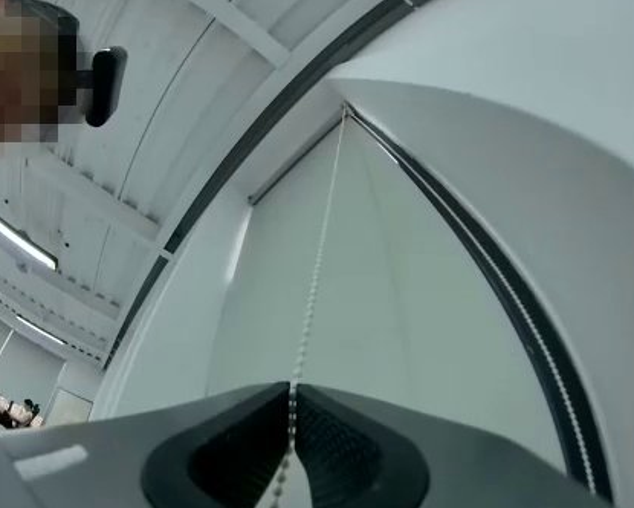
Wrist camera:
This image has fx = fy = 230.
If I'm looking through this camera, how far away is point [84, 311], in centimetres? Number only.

253.6

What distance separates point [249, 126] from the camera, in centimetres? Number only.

115.8

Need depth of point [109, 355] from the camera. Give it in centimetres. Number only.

326.5

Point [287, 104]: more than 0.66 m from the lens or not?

Yep.

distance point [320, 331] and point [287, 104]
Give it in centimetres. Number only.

120.5

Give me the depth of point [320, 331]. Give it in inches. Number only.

16.1

